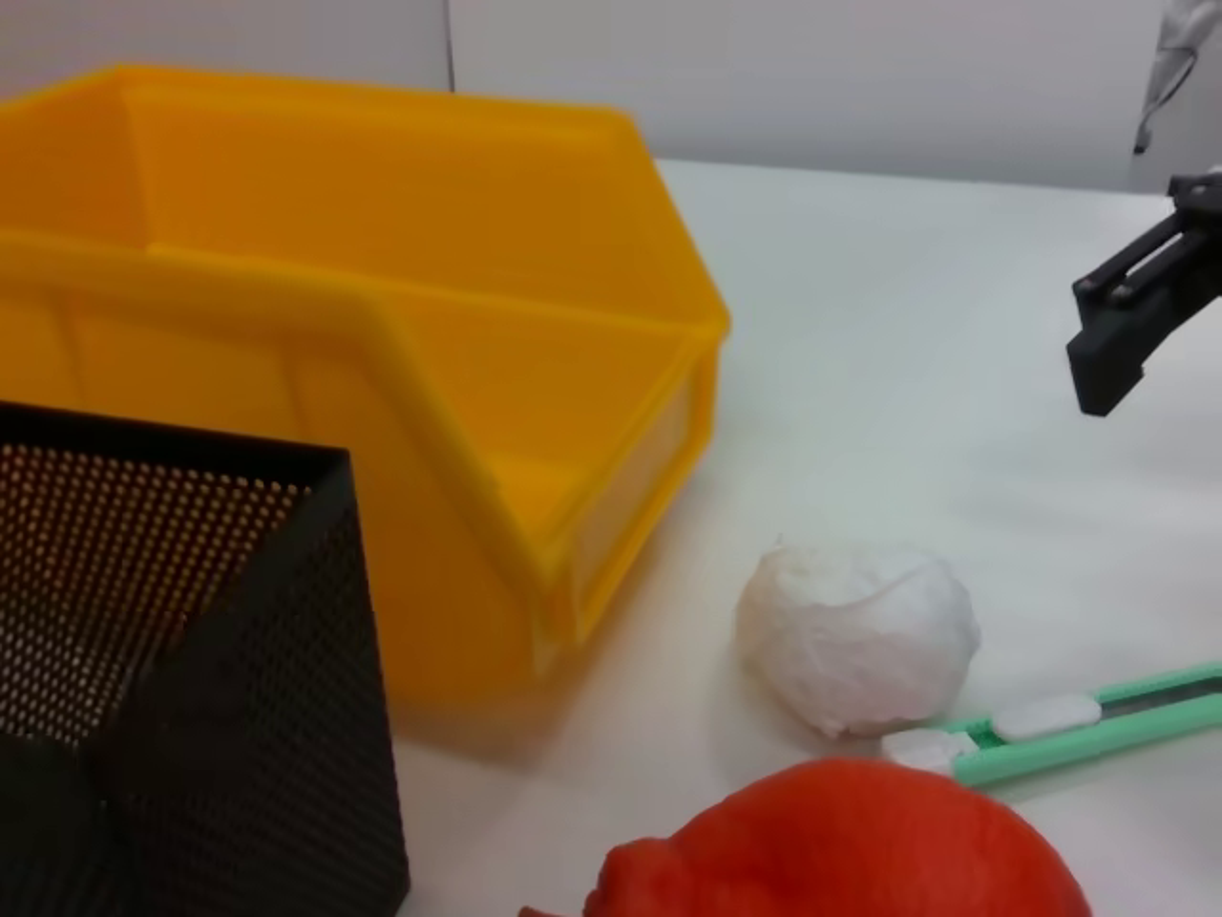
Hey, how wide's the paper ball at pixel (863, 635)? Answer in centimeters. roughly 6 cm
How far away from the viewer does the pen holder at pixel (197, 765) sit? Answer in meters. 0.16 m, roughly.
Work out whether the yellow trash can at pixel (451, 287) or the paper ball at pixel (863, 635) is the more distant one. The yellow trash can, it's more distant.
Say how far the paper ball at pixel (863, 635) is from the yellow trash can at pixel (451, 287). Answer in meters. Best guess: 0.18 m.
